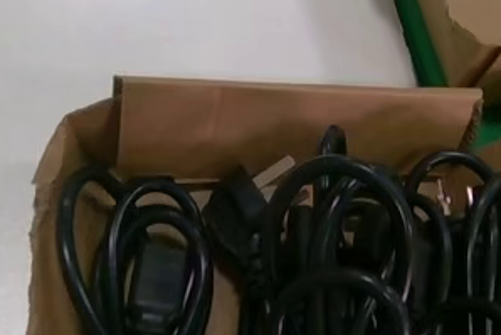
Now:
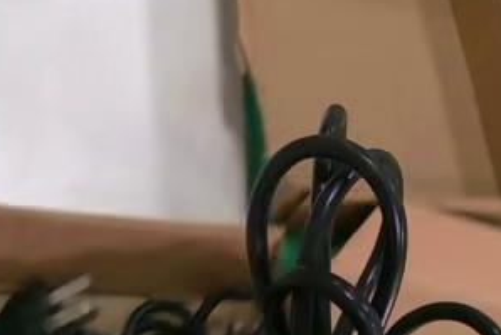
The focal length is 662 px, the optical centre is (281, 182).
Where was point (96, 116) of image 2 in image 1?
[252, 14]
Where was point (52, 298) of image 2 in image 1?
[258, 182]
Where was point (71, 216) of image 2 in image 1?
[277, 84]
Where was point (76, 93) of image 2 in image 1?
out of view
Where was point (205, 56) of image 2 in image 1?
out of view
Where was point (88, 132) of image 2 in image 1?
[247, 29]
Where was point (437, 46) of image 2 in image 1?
out of view
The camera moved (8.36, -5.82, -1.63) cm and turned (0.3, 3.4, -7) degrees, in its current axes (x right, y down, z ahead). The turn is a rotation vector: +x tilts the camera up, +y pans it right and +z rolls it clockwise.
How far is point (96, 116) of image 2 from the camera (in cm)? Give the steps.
Match in image 1: (252, 14)
Lens distortion: small
Without the rotation = (252, 14) rotated by (-0.3, -3.4, 7) degrees = (233, 12)
Shift in x = 233 - 96 = 137 px
Pixels from centre = 233 - 281 = -48 px
Depth = (focal length * move right - pixels from centre * move ahead) / shift = (662 * 8.36 - (-48) * (-1.63)) / 137 = (5534.32 - 78.24) / 137 = 5456.08 / 137 = 39.8 cm
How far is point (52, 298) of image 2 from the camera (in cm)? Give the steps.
Match in image 1: (258, 182)
Lens distortion: small
Without the rotation = (258, 182) rotated by (-0.3, -3.4, 7) degrees = (219, 180)
Shift in x = 219 - 52 = 167 px
Pixels from centre = 219 - 281 = -62 px
Depth = (focal length * move right - pixels from centre * move ahead) / shift = (662 * 8.36 - (-62) * (-1.63)) / 167 = (5534.32 - 101.06) / 167 = 5433.26 / 167 = 32.5 cm
